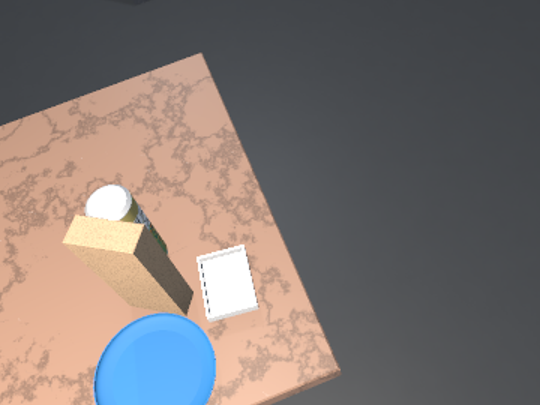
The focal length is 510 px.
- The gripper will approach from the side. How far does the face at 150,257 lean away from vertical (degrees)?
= 0
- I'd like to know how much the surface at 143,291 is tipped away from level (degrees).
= 90
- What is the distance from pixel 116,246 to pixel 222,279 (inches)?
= 7.3
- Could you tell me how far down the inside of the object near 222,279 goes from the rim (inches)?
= 0.4
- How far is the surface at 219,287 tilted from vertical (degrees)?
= 90
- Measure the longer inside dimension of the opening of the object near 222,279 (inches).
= 3.0
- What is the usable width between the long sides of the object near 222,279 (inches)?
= 2.2
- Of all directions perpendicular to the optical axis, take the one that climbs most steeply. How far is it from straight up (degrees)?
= 57
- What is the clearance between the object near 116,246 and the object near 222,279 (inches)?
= 0.5
